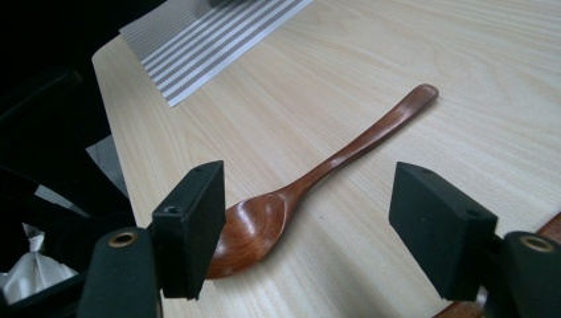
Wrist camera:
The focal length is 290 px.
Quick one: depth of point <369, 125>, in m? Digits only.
0.191
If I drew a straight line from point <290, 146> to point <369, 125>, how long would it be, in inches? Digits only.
2.2
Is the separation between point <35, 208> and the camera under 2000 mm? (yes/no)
yes
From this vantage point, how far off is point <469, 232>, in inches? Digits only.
2.6
